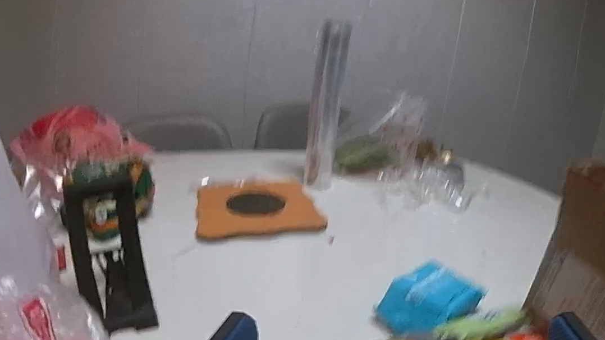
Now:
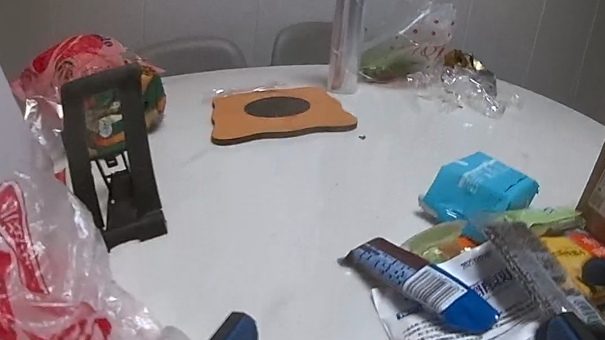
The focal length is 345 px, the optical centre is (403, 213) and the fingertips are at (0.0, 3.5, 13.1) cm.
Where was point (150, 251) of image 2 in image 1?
out of view
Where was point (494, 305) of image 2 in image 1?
out of view
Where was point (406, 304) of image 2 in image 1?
out of view
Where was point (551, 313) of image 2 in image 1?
out of view
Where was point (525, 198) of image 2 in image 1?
[468, 306]
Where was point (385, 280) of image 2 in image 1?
out of view
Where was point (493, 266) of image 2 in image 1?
out of view
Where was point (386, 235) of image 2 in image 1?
out of view
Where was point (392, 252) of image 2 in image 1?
out of view
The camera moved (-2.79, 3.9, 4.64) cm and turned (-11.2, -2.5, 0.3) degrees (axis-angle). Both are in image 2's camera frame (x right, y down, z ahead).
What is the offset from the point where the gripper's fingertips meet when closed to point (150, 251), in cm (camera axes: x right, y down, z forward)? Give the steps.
Match in image 1: out of view, so can't triangulate
Depth ~ 20.7 cm
Right of the camera ~ -19.0 cm
Down from the camera ~ 2.9 cm
Offset = (right, down, depth) - fingertips = (-19.0, 2.9, 20.7) - (0.0, 3.5, 13.1) = (-19.0, -0.6, 7.6) cm
Between the fingers? no
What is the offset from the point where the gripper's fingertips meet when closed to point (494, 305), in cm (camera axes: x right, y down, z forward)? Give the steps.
Match in image 1: out of view, so can't triangulate
Depth ~ 19.0 cm
Right of the camera ~ 5.3 cm
Down from the camera ~ 5.3 cm
Offset = (right, down, depth) - fingertips = (5.3, 5.3, 19.0) - (0.0, 3.5, 13.1) = (5.3, 1.8, 5.9) cm
Between the fingers? no
